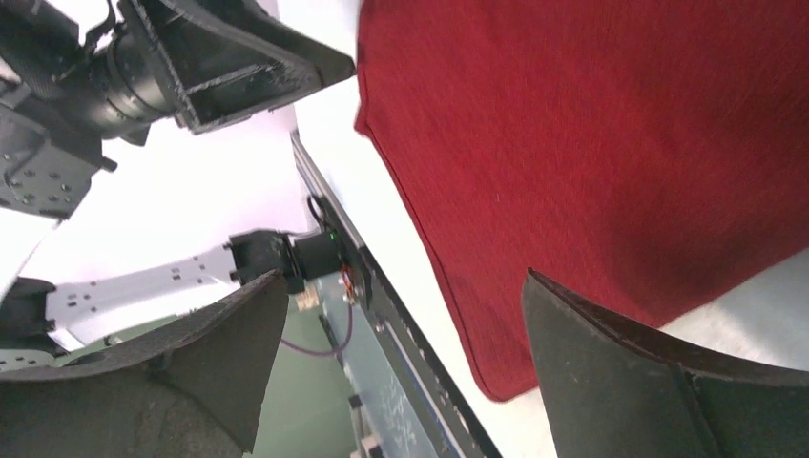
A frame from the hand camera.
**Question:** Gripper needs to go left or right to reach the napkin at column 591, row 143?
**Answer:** right

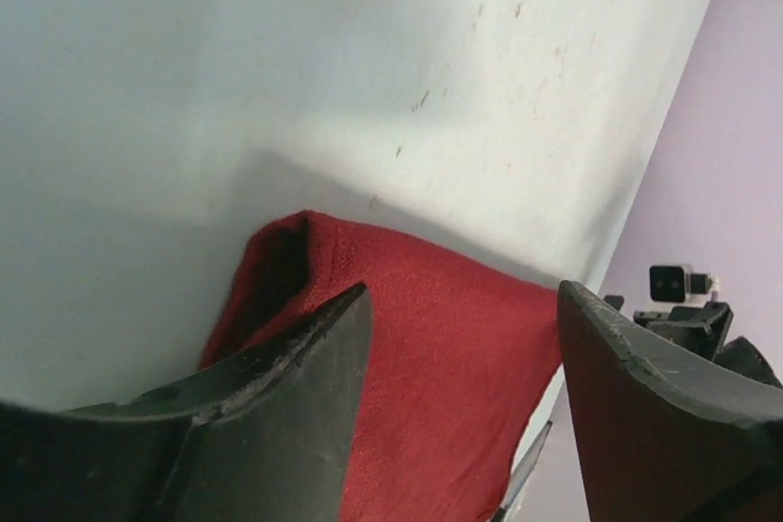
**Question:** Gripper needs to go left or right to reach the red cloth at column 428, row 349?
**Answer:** left

